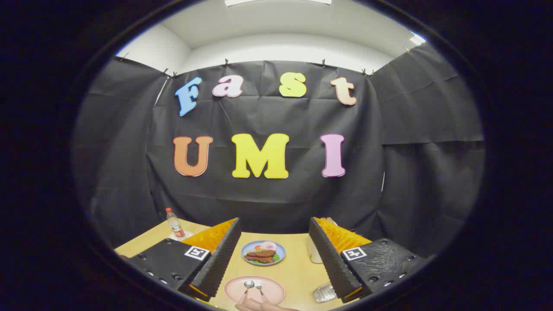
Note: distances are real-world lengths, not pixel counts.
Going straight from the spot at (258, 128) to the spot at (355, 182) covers 742 mm.
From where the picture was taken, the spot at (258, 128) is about 803 mm away.
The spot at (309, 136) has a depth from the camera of 826 mm.
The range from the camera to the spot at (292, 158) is 819 mm.
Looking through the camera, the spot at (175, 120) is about 760 mm away.
